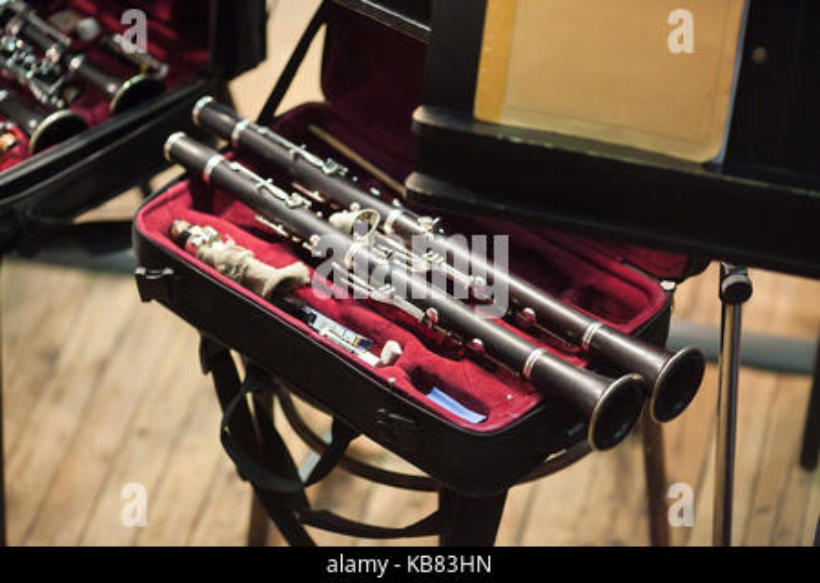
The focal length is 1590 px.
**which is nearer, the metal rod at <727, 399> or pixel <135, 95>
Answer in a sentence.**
Out of the metal rod at <727, 399> and pixel <135, 95>, closest to the camera is the metal rod at <727, 399>.

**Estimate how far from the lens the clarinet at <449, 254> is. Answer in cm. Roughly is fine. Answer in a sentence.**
The camera sees the clarinet at <449, 254> at a depth of 157 cm.

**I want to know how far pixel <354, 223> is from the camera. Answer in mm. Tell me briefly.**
Pixel <354, 223> appears at a camera distance of 1600 mm.

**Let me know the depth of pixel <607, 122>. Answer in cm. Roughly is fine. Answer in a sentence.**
In this image, the depth of pixel <607, 122> is roughly 128 cm.

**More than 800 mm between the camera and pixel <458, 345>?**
Yes

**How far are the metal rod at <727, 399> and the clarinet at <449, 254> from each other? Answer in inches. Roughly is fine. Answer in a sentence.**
The real-world distance between the metal rod at <727, 399> and the clarinet at <449, 254> is approximately 12 in.

